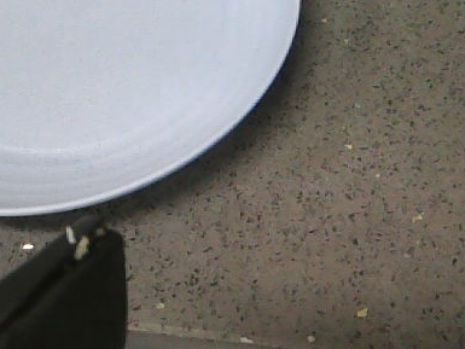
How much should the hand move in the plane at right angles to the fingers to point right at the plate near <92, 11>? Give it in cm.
Move the gripper 10.6 cm to the left and 0.3 cm up.

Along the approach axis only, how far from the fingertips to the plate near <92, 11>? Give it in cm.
Still 20.0 cm.

